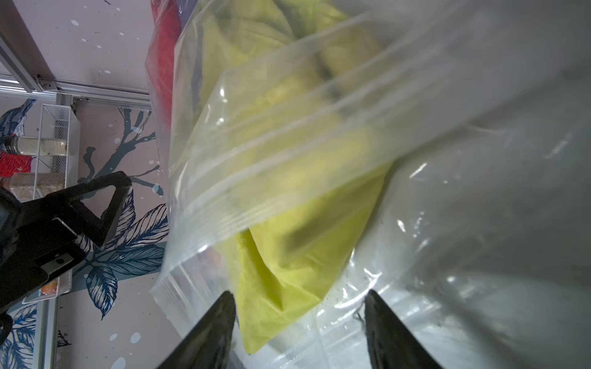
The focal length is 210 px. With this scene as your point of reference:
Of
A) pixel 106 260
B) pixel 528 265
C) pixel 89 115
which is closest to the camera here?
pixel 528 265

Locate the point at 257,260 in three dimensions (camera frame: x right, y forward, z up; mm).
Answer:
(-23, 126, -44)

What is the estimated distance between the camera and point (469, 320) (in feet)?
0.273

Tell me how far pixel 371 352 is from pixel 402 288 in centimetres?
3.7

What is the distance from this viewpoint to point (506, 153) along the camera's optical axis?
7.0 cm

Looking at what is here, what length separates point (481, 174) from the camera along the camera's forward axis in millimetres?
76

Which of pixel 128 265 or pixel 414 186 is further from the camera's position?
pixel 128 265

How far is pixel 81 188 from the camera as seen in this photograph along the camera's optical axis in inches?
8.01

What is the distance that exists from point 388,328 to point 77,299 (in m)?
0.817

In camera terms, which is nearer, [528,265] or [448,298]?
[528,265]

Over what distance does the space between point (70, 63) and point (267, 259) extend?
852mm

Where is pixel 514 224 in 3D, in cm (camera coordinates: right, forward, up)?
(7.4, 7.0, -1.3)

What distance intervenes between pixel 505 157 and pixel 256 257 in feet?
0.394

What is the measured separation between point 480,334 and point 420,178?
6.0cm

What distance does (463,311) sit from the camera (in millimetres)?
85

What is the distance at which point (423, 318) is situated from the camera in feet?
0.325

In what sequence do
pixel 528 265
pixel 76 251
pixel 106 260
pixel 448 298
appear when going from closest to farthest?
pixel 528 265, pixel 448 298, pixel 76 251, pixel 106 260

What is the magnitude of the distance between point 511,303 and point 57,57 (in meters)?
0.939

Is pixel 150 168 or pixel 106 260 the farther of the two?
pixel 150 168

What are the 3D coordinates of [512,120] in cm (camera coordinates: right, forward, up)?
(7.1, 6.8, 1.9)

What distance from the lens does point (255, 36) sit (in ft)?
0.401

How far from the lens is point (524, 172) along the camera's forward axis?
0.219ft

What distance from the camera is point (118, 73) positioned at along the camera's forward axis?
640 mm
